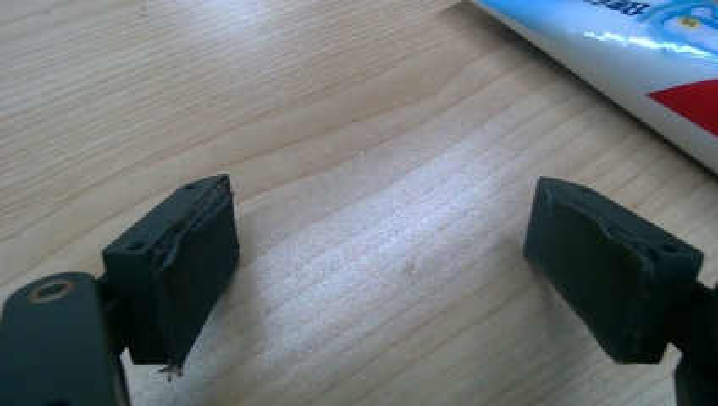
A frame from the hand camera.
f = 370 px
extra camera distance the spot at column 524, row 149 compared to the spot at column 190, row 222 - 5 centimeters
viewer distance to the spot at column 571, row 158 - 12 centimeters
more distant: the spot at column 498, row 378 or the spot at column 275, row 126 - the spot at column 275, row 126
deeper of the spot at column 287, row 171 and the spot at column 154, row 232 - the spot at column 287, row 171
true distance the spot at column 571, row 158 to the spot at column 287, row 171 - 9 centimeters
